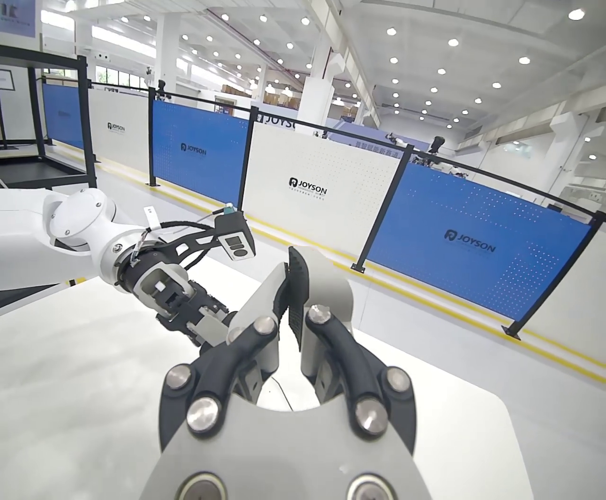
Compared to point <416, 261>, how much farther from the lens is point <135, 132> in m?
0.59
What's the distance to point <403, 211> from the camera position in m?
2.00
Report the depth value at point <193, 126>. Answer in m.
2.32
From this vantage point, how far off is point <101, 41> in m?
3.94
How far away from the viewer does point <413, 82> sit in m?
4.94
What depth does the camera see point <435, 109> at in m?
5.74
